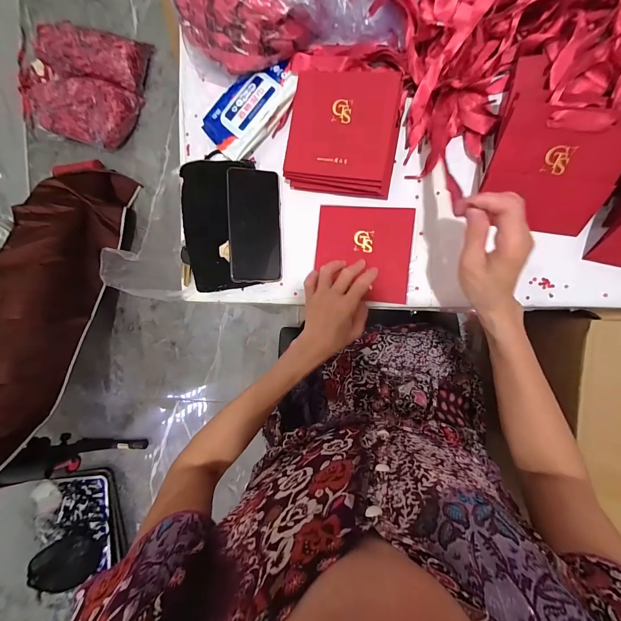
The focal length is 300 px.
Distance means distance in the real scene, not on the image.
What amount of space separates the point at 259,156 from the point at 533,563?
0.540 metres

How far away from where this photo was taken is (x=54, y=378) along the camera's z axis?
3.578 ft

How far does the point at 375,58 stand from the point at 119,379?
5.433 ft

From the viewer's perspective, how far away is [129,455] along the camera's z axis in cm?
146.4

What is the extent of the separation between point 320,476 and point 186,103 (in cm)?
56.4

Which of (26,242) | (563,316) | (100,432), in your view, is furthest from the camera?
(100,432)

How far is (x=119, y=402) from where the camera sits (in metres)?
1.481

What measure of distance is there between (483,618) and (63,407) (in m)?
1.724

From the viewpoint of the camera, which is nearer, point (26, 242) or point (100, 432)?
point (26, 242)

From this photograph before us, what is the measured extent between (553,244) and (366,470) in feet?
1.264

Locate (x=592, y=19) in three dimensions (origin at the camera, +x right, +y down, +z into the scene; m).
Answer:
(0.327, -0.337, 0.344)

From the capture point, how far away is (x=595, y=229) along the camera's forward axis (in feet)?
1.287

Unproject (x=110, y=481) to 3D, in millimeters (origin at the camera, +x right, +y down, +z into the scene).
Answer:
(-980, 841, 1457)

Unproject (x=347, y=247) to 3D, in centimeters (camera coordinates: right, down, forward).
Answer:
(5.5, -9.5, 44.5)

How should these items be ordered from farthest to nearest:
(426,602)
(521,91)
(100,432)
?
1. (100,432)
2. (521,91)
3. (426,602)

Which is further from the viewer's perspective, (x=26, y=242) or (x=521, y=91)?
(x=26, y=242)

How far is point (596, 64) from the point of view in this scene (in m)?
0.328

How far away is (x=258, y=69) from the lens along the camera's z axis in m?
0.441

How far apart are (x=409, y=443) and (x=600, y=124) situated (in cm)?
39.4

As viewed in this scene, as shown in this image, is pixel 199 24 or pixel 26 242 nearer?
pixel 199 24

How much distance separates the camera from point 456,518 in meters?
0.222

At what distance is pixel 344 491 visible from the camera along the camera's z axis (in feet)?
0.800

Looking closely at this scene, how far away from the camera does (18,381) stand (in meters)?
1.036
